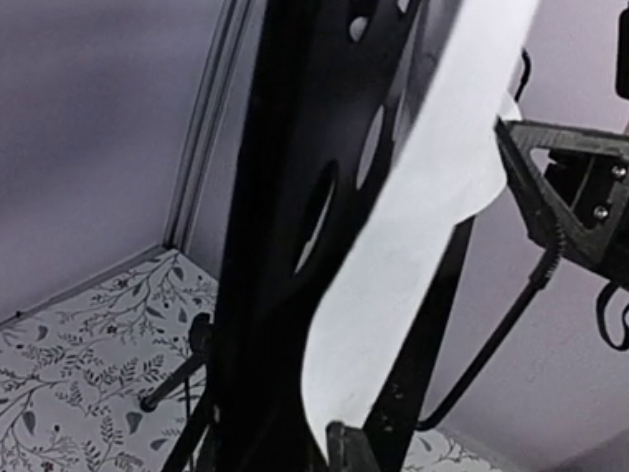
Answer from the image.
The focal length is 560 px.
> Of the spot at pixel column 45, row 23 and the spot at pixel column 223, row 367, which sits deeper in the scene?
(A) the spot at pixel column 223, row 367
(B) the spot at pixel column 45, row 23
B
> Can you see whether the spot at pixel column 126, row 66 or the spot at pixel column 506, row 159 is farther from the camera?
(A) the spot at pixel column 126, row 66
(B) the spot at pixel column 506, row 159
A
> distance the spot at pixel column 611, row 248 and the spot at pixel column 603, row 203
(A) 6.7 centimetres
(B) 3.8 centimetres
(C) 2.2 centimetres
C
